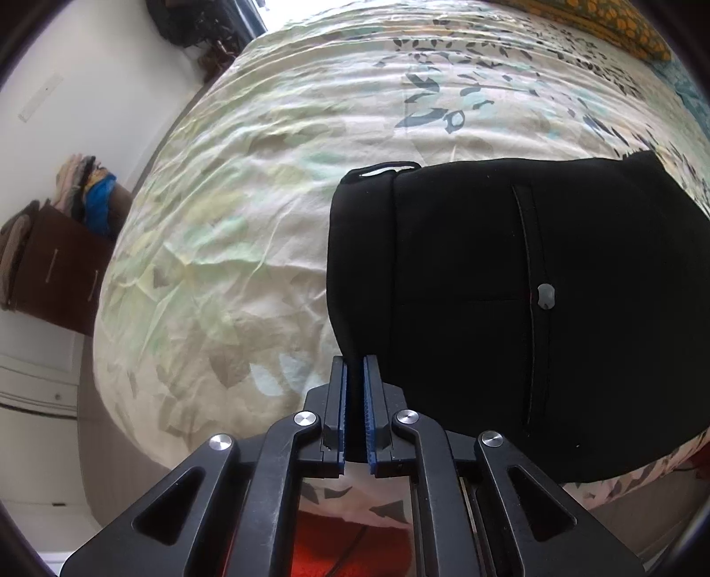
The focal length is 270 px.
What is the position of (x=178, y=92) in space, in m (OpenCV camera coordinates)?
(-1.323, -1.533, 1.346)

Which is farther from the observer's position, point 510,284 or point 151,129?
point 151,129

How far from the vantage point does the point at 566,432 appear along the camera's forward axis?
0.280ft

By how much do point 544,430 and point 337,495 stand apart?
0.11 meters

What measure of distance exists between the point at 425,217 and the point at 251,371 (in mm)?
140

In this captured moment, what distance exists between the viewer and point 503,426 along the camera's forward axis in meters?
0.10

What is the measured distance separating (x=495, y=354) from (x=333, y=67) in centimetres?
41.5

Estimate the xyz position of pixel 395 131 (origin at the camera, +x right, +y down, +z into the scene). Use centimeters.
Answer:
(4.1, -15.1, 22.1)

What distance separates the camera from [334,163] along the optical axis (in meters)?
0.22

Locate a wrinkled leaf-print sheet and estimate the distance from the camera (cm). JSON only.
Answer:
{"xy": [231, 213], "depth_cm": 22.6}

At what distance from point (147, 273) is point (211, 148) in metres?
0.18

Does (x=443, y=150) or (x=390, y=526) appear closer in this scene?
(x=390, y=526)

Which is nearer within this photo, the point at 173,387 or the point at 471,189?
the point at 471,189

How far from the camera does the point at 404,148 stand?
0.684ft

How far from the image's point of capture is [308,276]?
0.18 meters

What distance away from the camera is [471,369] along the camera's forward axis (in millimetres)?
106

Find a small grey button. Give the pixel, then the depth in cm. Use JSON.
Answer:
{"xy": [546, 296], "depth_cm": 10.1}

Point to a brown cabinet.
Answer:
[58, 266]

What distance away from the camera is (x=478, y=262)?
0.11 meters

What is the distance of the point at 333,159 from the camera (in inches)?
8.75
